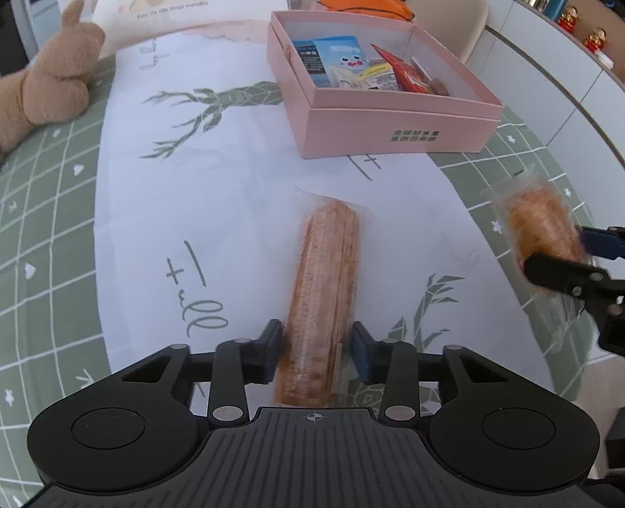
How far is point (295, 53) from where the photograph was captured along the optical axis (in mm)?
191

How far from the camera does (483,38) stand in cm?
73.8

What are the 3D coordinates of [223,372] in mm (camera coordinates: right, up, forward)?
(-26, -34, 78)

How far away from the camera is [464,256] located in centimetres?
20.5

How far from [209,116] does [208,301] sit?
17.7 centimetres

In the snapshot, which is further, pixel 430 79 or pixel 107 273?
pixel 430 79

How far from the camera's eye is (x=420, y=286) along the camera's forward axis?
0.623 ft

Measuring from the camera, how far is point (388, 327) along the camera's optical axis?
0.575 ft

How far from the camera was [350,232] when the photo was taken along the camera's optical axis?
166mm

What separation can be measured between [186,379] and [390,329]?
129 mm

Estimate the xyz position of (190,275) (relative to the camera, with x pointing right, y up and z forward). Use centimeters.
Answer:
(-7.8, -1.1, 17.5)

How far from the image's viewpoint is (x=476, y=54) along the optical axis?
809 millimetres

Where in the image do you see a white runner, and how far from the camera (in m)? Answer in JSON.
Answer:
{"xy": [188, 203], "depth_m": 0.197}

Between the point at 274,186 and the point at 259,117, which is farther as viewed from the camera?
the point at 259,117

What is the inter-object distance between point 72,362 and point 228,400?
0.529ft

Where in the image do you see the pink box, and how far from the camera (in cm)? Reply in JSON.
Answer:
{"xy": [391, 133], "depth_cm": 21.6}

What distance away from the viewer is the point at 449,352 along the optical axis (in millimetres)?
87

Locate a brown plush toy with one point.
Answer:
[51, 86]

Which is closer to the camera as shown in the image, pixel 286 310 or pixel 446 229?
pixel 286 310

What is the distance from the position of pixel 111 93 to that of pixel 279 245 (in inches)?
12.11
